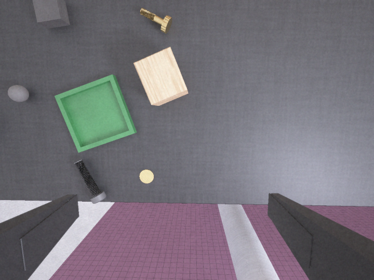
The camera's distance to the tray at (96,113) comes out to three hundred forty-three millimetres.
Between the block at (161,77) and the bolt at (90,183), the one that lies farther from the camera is the bolt.
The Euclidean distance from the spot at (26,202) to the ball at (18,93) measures one thousand two hundred twenty-four millimetres.
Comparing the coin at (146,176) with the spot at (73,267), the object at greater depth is the spot at (73,267).
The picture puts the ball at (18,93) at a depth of three hundred twenty-one millimetres.
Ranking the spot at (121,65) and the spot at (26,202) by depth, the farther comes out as the spot at (26,202).
